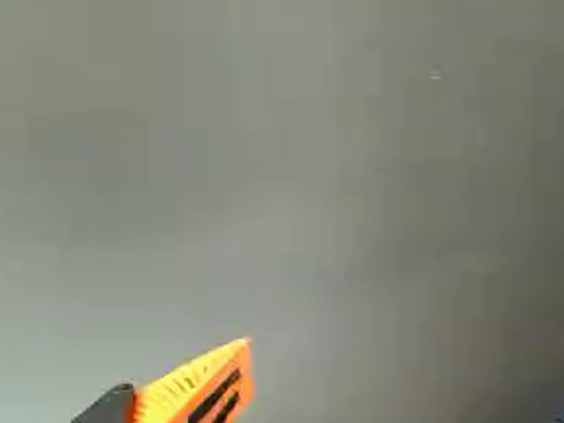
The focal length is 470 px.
**If I'm looking through this camera, how far away is pixel (333, 69) (inches)? Roughly is fine.**
9

**What's the depth to pixel (465, 163) (inches)? Roughly is fine.**
11

**Find the distance between pixel (44, 410) and pixel (398, 375). Use inches. Roughly is fine.**
12

